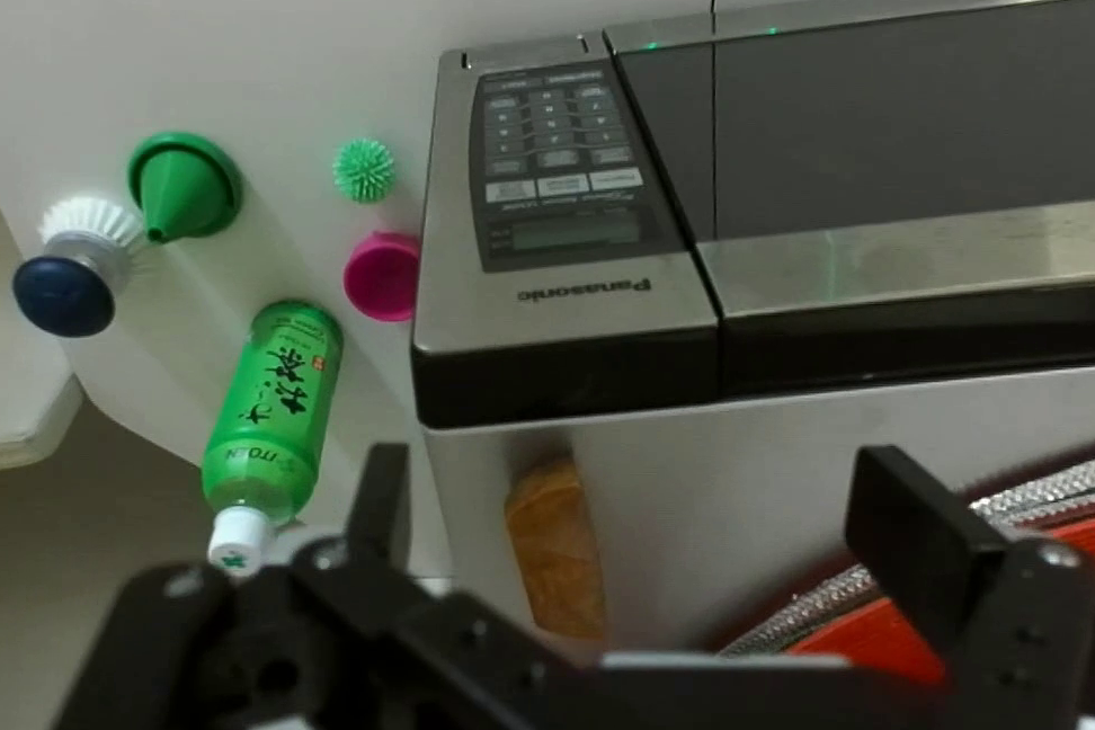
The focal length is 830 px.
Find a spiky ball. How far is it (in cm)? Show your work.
Location: (364, 170)
Edge pixels: (364, 139), (364, 204)
Apparent size = 204 - 139 = 65 px
Actual size ~ 4.0 cm
Depth = focal length * actual size / apparent size = 830 * 4.0 / 65 = 51.1 cm
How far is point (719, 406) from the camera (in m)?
0.241
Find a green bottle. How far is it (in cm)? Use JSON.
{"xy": [279, 392], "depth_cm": 51.0}
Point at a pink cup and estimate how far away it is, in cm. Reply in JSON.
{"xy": [381, 277], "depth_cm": 54.1}
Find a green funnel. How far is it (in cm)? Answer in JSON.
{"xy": [184, 188], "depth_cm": 49.7}
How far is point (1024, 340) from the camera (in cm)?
23.0
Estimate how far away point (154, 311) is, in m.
0.595
